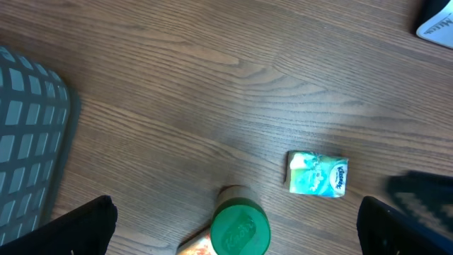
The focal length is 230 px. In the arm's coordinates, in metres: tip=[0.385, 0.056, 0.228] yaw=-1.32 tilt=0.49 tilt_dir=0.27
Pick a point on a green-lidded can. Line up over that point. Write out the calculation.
Green-lidded can: pixel (239, 226)
Going straight down, the gripper lands at: (227, 156)
Offset right in the picture ≈ 0.013 m
Offset up in the picture ≈ -0.064 m
Picture right, in the arm's axes = (cos(yaw), sin(yaw)) = (cos(-1.32), sin(-1.32)) = (0.248, -0.969)
Picture up, in the arm's axes = (-sin(yaw), cos(yaw)) = (0.969, 0.248)
Move = offset right × picture right + offset up × picture up = 0.013 × (0.248, -0.969) + (-0.064) × (0.969, 0.248) = (-0.059, -0.028) m
Target = tip + move = (0.385, 0.056) + (-0.059, -0.028) = (0.326, 0.028) m
Length of the move = √((-0.059)² + (-0.028)²) = 0.065 m
Already lined up (within 0.02 m)? 0.065 ≥ 0.02, so no
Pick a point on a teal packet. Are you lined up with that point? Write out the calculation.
Teal packet: pixel (316, 171)
Going straight down, the gripper lands at: (227, 156)
Offset right in the picture ≈ 0.115 m
Offset up in the picture ≈ -0.015 m
Picture right, in the arm's axes = (cos(yaw), sin(yaw)) = (cos(-1.32), sin(-1.32)) = (0.248, -0.969)
Picture up, in the arm's axes = (-sin(yaw), cos(yaw)) = (0.969, 0.248)
Move = offset right × picture right + offset up × picture up = 0.115 × (0.248, -0.969) + (-0.015) × (0.969, 0.248) = (0.014, -0.115) m
Target = tip + move = (0.385, 0.056) + (0.014, -0.115) = (0.399, -0.059) m
Length of the move = √(0.014² + (-0.115)²) = 0.116 m
Lined up (within 0.02 m)? 0.116 ≥ 0.02, so no
